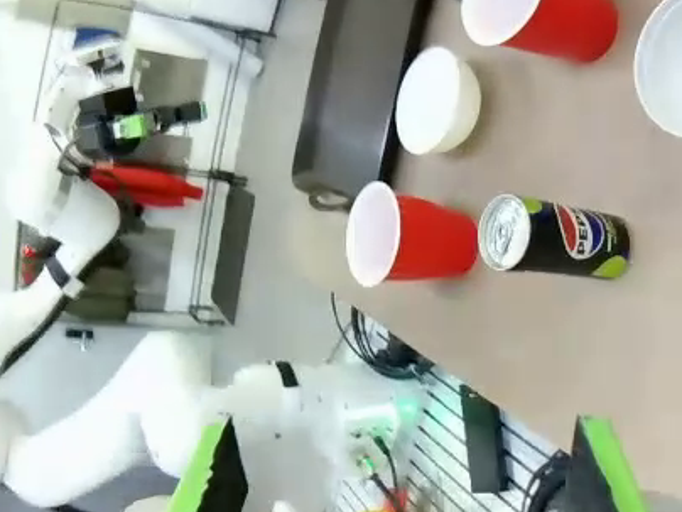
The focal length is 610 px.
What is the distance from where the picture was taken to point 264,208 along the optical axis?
144.23 inches

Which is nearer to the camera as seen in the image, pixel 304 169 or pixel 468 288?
pixel 468 288

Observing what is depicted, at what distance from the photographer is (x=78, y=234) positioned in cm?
82.7

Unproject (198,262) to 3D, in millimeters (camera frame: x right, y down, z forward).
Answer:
(-960, 44, 4047)

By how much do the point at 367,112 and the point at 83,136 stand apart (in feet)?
1.240

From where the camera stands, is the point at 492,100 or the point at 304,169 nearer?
the point at 492,100

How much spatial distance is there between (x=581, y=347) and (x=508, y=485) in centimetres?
33.2

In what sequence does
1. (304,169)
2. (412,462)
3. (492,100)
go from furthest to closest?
(304,169)
(412,462)
(492,100)

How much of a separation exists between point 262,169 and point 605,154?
11.108 feet

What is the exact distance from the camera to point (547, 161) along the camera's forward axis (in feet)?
1.723

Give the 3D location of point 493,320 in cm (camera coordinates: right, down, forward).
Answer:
(14.6, 6.2, 57.3)

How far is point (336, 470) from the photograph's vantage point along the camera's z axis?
0.953 m

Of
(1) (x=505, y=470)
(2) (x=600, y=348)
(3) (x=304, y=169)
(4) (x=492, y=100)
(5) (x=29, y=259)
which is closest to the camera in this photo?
(2) (x=600, y=348)

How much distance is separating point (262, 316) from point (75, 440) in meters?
2.778

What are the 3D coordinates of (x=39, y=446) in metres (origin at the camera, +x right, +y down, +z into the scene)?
(-0.442, 0.273, 0.789)

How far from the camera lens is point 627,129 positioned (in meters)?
0.446

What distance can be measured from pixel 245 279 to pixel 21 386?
169.5 centimetres

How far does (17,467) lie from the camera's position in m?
0.768

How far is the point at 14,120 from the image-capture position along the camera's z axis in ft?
10.123

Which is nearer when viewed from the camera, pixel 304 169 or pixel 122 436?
pixel 122 436

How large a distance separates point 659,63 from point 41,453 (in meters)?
0.880

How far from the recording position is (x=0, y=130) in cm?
306.2

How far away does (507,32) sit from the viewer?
42.8 cm
